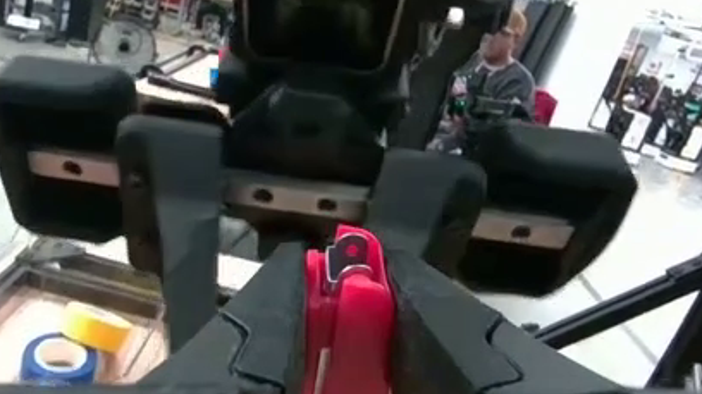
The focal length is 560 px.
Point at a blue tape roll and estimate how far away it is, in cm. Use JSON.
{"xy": [59, 362], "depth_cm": 48.7}
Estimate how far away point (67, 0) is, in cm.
495.6
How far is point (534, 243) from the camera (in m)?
0.176
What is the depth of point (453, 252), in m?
0.159
